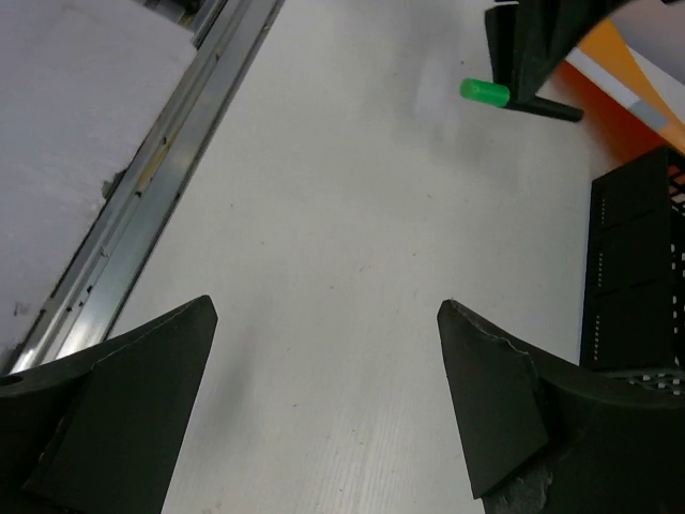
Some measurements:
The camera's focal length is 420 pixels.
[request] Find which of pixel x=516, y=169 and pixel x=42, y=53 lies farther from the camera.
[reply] Pixel x=516, y=169
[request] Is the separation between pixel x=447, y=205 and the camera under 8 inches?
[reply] No
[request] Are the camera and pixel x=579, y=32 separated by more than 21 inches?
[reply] No
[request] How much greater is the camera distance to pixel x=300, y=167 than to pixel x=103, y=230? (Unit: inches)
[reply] Approximately 2.7 inches
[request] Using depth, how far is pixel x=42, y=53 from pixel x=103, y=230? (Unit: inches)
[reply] Approximately 5.4 inches
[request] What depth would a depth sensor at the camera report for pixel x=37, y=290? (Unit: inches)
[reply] Approximately 9.9 inches
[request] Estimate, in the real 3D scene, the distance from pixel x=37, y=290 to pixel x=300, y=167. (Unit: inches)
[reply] Approximately 8.2 inches
